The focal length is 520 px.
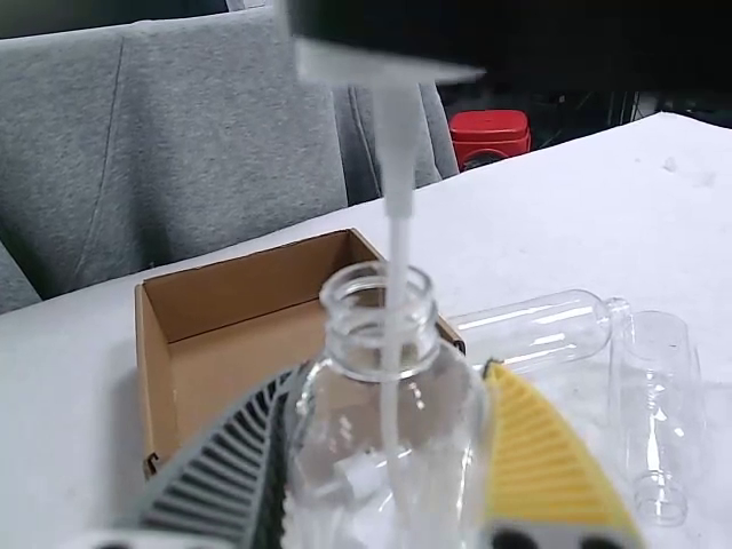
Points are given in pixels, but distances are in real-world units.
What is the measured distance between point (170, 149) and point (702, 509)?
0.44 m

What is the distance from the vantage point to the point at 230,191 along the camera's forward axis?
1.639 ft

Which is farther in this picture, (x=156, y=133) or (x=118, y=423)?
(x=156, y=133)

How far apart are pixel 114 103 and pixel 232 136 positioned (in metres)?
0.10

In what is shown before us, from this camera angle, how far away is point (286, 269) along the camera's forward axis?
0.38 meters

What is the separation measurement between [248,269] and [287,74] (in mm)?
212

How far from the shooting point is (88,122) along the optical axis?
16.50 inches

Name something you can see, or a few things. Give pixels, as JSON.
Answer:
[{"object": "clear bottle", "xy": [343, 458]}, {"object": "dip tube", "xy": [399, 228]}]

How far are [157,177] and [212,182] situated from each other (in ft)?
0.16

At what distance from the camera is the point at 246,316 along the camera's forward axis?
378 mm

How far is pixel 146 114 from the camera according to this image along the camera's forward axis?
0.43 meters

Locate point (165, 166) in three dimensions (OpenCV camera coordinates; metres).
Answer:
(-0.170, -0.093, 0.462)

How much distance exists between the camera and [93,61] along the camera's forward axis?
0.39 m

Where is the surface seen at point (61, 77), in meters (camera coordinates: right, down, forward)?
(-0.223, -0.146, 0.392)

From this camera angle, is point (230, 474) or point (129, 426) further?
point (129, 426)

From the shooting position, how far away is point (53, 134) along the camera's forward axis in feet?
1.36

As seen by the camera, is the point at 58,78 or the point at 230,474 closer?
the point at 230,474

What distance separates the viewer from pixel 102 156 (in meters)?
0.44
